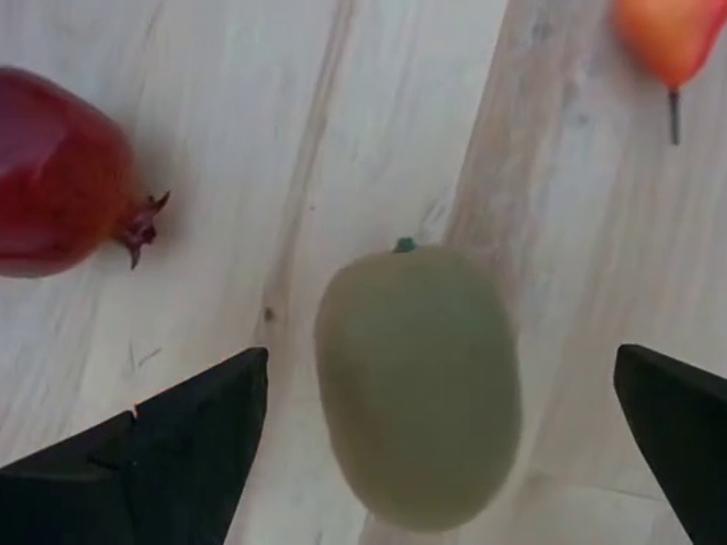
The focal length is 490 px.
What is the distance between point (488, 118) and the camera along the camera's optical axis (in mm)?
142

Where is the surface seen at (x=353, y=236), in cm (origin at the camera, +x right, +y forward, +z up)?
(-0.3, 14.5, 1.0)

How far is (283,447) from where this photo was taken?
15.1cm

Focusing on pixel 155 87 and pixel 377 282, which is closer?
pixel 377 282

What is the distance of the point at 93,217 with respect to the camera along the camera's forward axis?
11.3 centimetres

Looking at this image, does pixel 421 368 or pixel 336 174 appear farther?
pixel 336 174

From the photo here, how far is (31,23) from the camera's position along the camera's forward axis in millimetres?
138

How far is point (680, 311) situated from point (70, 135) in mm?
173

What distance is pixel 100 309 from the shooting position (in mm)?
146

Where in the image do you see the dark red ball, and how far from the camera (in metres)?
[12, 170], 0.102 metres

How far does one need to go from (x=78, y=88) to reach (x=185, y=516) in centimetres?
12.1

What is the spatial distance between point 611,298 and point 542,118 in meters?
0.059

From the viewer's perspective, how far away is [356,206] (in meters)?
0.144

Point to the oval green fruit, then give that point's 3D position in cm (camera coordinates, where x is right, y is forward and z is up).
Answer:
(420, 383), at (1.2, 10.4, -2.4)

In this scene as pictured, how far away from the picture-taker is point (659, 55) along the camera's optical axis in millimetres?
124

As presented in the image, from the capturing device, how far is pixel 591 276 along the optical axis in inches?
5.77

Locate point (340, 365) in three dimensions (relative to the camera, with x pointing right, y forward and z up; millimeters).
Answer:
(-5, 109, -21)

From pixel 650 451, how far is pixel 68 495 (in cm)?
9.5

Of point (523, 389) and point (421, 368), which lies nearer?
point (421, 368)
